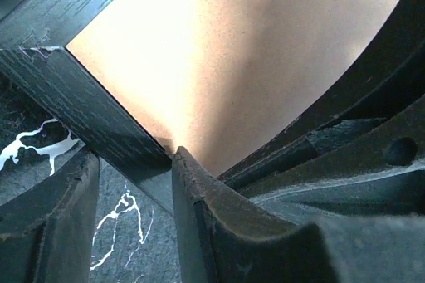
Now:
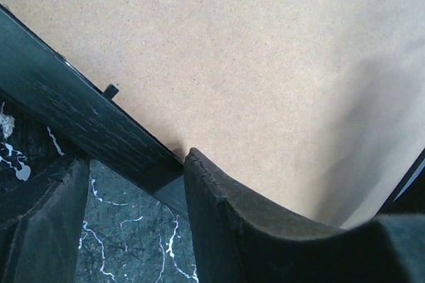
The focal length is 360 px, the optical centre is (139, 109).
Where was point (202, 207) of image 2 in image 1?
on the gripper
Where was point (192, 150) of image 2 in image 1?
moved
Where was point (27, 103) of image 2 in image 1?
moved
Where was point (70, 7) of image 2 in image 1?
out of view
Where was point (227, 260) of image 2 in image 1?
on the gripper
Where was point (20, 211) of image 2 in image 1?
on the gripper
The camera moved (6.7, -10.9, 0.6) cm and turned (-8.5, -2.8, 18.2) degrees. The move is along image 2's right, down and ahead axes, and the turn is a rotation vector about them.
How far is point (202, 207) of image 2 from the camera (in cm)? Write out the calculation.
Match in image 1: it moves with the camera, so can't triangulate
Depth by eye ~ 10.1 cm
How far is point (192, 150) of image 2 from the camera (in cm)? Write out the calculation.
Match in image 1: it moved, so can't triangulate
Depth by eye ~ 13.9 cm
